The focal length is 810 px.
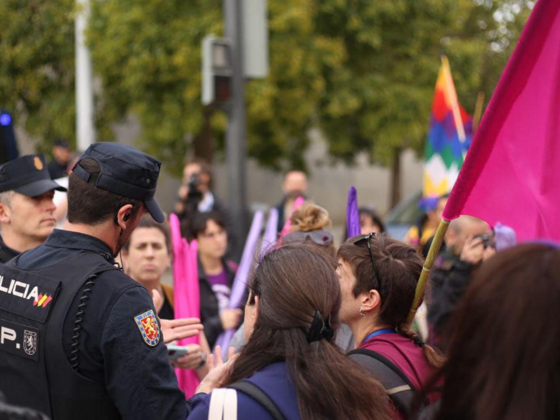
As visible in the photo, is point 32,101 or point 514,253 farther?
point 32,101

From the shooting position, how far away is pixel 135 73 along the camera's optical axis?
45.8 ft

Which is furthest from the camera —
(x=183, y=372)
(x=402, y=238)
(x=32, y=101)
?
(x=32, y=101)

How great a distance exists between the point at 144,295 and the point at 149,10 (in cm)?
1180

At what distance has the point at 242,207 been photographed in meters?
8.57

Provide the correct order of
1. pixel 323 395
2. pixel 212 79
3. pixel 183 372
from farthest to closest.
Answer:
1. pixel 212 79
2. pixel 183 372
3. pixel 323 395

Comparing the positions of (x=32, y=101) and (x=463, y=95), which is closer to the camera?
(x=32, y=101)

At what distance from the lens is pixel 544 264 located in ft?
5.22

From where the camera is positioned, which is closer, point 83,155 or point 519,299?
point 519,299

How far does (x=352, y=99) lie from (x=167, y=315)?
471 inches

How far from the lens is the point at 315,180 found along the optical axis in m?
27.9

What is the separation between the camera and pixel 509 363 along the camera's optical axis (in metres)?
1.58

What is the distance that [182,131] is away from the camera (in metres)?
14.5

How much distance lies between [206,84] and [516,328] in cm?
680

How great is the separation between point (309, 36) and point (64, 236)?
42.3ft

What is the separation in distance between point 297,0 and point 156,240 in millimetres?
10261

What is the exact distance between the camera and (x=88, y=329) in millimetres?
2484

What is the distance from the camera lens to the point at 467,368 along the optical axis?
1652mm

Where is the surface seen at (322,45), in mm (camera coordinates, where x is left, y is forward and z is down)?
(-784, 15057, -3038)

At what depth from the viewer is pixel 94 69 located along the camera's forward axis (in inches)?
598

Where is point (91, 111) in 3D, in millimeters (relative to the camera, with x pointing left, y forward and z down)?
(3109, 13296, -1617)

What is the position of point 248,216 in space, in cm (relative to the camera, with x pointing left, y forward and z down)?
(34, 887, 7)

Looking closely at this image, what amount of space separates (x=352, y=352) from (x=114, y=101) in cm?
1371
